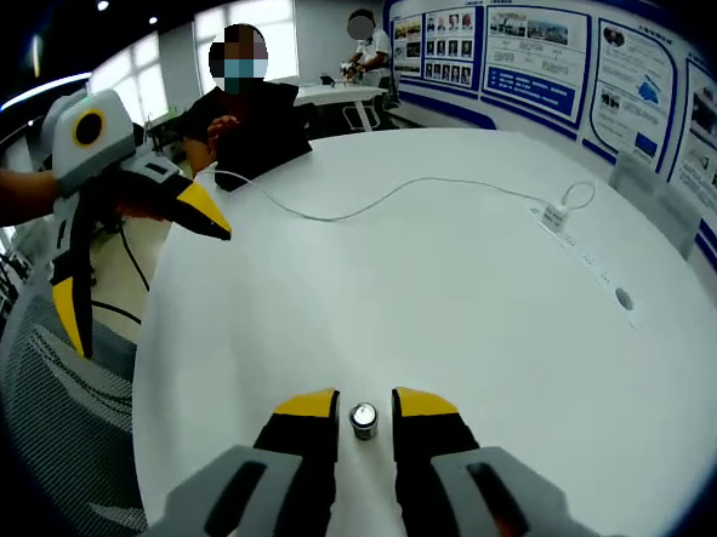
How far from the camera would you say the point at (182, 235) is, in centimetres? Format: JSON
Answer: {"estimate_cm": 33.7}
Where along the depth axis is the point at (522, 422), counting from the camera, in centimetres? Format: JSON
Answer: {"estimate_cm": 14.2}
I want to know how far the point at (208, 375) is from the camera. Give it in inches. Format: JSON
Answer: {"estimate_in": 7.2}
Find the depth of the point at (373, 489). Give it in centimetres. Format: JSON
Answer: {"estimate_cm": 12.2}
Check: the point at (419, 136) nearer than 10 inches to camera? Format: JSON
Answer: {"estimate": false}
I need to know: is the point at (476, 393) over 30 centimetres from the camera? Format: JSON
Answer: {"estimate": false}
